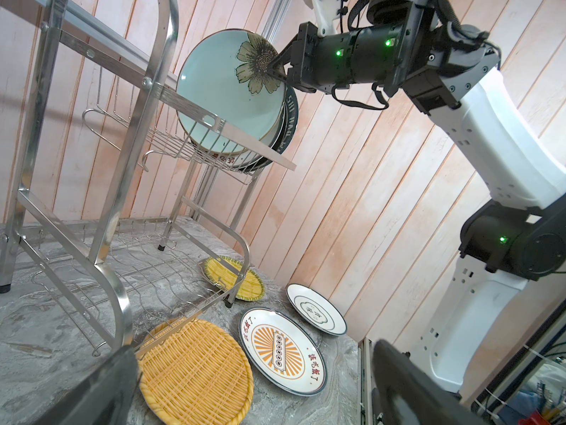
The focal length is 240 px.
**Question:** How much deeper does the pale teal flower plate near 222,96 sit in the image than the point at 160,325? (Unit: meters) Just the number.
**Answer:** 0.07

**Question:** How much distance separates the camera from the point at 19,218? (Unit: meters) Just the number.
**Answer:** 0.27

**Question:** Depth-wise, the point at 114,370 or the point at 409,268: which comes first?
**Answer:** point at 114,370

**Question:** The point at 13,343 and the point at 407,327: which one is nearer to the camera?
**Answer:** point at 13,343

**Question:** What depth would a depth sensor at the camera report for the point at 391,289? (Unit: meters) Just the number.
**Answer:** 0.76

